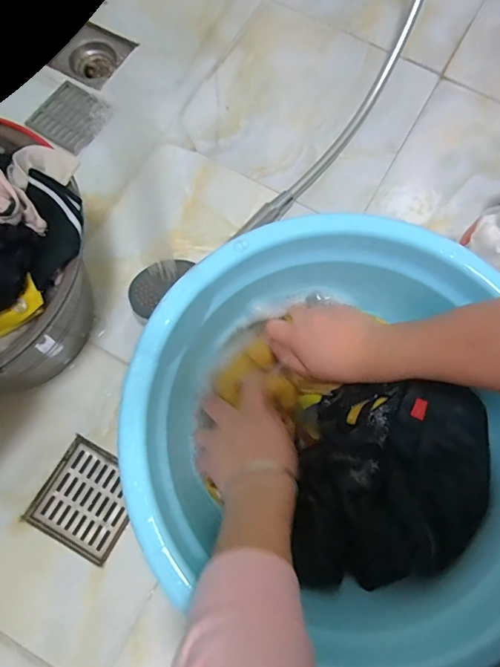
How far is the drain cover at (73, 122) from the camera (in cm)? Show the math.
Edge pixels: (45, 100), (97, 134)
Actual size ≈ 9.2 cm
Size in the image = sqrt((97 - 45)^2 + (134 - 100)^2) = 62 px
Focal length ≈ 450 px
Depth = focal length * actual size / size in the image = 450 * 9.2 / 62 = 66.8 cm
